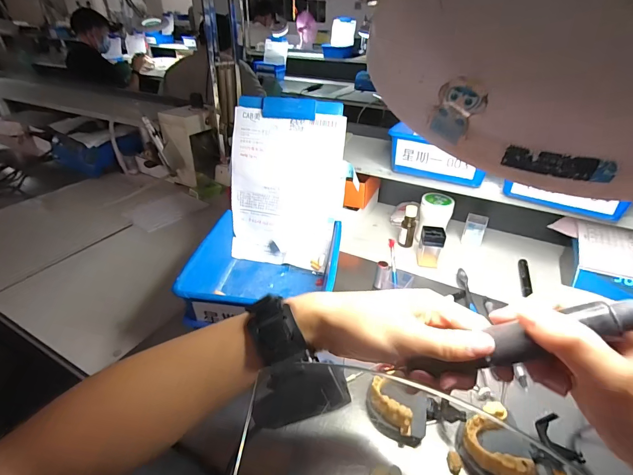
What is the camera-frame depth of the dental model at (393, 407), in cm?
34.1
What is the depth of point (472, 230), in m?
0.614
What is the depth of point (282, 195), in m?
0.459
